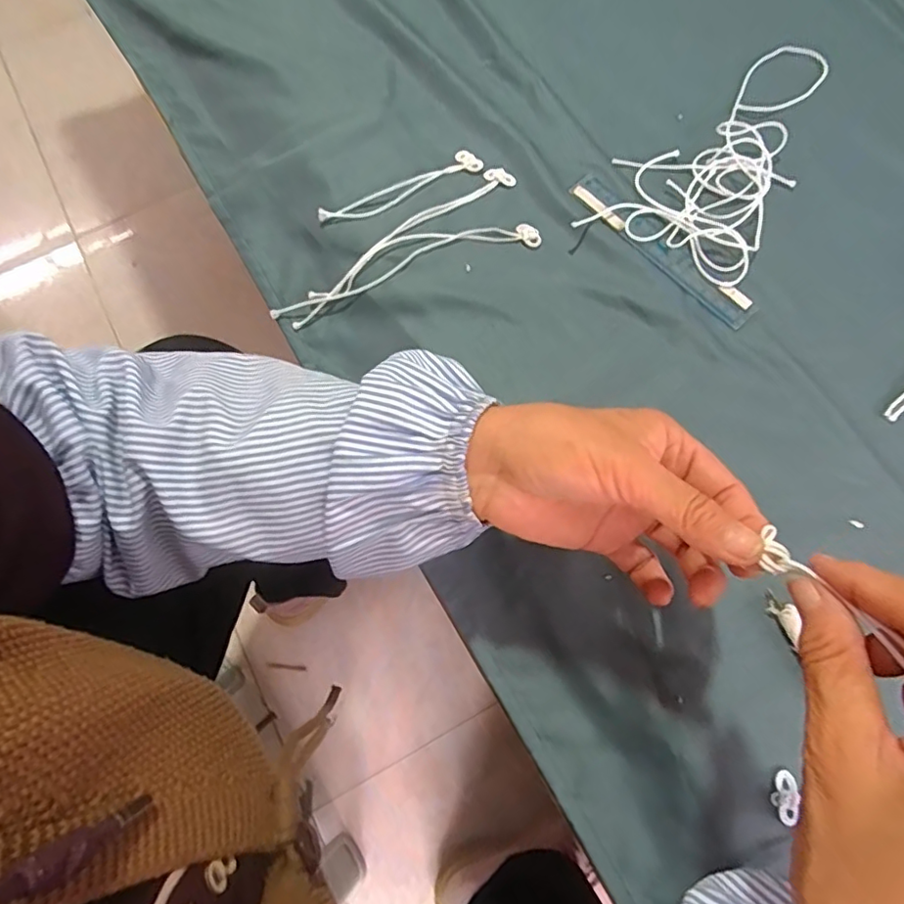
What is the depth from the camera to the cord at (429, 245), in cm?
39.0
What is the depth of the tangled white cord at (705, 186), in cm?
41.7
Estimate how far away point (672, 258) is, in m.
0.396
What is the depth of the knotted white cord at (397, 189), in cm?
40.3
